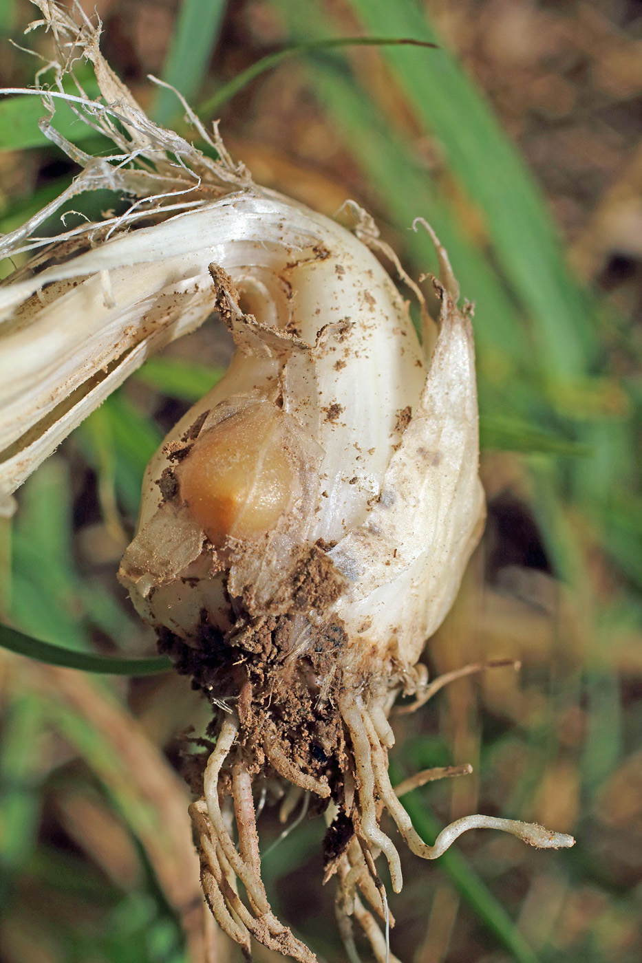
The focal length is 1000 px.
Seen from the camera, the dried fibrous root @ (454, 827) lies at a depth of 7.3 cm.
